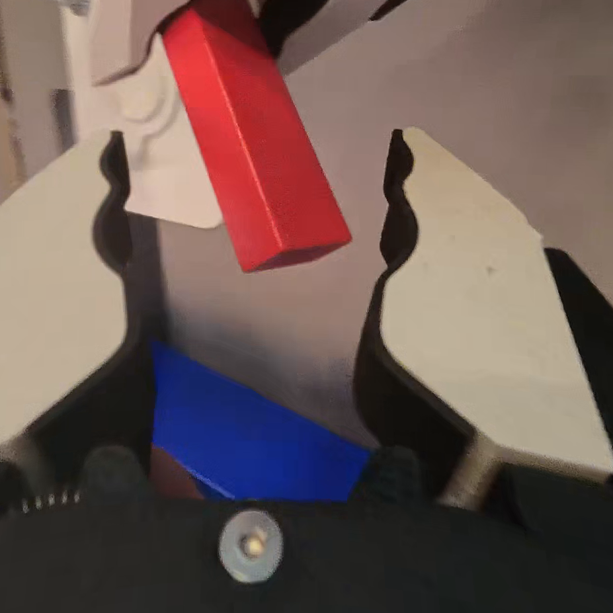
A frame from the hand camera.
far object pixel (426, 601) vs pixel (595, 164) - Pixel (595, 164)
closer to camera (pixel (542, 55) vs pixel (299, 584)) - Pixel (299, 584)
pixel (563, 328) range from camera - 8 cm
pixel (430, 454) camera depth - 7 cm
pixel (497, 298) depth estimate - 8 cm
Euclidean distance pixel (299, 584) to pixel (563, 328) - 5 cm
